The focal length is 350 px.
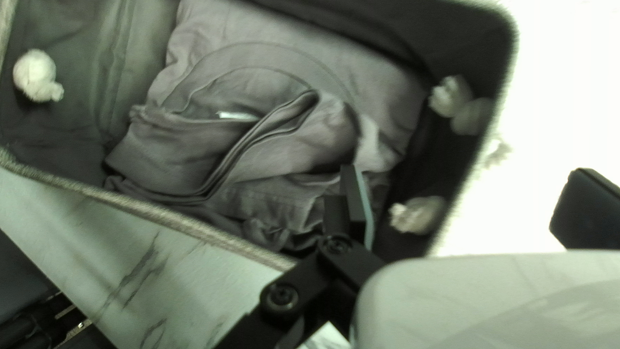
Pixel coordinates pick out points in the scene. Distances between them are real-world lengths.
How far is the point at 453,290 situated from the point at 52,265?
425 mm

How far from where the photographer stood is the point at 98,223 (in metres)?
0.355

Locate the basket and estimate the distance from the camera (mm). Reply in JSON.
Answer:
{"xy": [152, 216], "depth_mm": 230}

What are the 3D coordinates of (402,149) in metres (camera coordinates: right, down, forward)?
(0.078, -0.029, 0.297)

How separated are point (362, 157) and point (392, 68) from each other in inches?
3.69

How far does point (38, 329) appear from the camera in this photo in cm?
34.6

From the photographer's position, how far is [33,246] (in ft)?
1.188

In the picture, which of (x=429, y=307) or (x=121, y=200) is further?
(x=121, y=200)

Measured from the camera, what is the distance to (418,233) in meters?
0.240

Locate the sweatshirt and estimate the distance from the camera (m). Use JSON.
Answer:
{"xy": [278, 138], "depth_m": 0.262}

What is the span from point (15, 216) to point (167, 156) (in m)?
0.207

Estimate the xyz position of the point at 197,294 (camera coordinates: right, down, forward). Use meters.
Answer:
(-0.117, 0.115, 0.356)

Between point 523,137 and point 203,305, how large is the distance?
1.146ft

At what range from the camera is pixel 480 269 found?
0.074 meters

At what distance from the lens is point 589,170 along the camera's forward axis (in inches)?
5.26

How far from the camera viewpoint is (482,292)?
2.72 inches

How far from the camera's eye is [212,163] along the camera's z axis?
0.956 feet

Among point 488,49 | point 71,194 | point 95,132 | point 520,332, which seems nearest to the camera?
point 520,332

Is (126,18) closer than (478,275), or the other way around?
(478,275)
